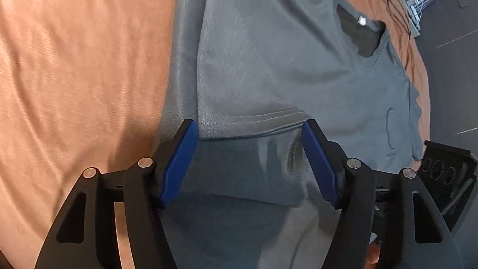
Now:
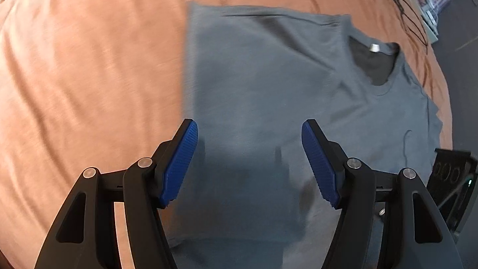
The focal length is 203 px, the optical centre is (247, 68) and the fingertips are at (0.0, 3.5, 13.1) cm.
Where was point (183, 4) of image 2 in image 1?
out of view
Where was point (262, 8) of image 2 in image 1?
out of view
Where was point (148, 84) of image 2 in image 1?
[137, 19]
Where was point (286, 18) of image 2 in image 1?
out of view
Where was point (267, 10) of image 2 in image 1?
out of view
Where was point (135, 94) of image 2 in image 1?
[121, 29]
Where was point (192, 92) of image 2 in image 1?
[183, 30]
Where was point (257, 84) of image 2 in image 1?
[250, 29]
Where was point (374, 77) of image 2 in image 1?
[360, 47]
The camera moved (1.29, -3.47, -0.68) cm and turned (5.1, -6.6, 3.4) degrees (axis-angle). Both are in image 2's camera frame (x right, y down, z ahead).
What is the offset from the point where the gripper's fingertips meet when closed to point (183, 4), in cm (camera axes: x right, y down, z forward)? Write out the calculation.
In image 1: out of view, so can't triangulate
Estimated depth ≈ 19.6 cm
Right of the camera ≈ -6.6 cm
Down from the camera ≈ -6.7 cm
From the fingertips = (right, down, depth) - fingertips = (-6.6, -6.7, 19.6) - (0.0, 3.5, 13.1) = (-6.6, -10.2, 6.5) cm
Between the fingers? no
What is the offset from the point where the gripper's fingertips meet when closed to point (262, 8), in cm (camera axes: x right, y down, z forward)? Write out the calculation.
In image 1: out of view, so can't triangulate
Estimated depth ≈ 22.2 cm
Right of the camera ≈ 1.8 cm
Down from the camera ≈ -6.8 cm
From the fingertips = (right, down, depth) - fingertips = (1.8, -6.8, 22.2) - (0.0, 3.5, 13.1) = (1.8, -10.3, 9.1) cm
Between the fingers? no
